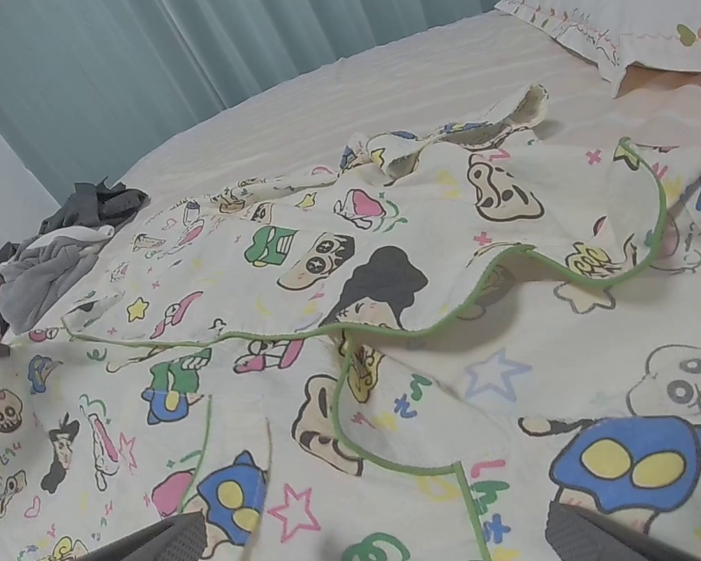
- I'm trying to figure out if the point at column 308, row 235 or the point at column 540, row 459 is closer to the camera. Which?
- The point at column 540, row 459
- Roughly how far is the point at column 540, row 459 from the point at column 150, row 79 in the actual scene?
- 199.4 cm
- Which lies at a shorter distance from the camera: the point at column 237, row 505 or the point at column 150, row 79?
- The point at column 237, row 505
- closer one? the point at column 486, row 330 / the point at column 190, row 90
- The point at column 486, row 330
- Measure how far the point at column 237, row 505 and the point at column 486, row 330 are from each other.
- 12.6 cm
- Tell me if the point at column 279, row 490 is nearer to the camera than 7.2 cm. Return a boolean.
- False
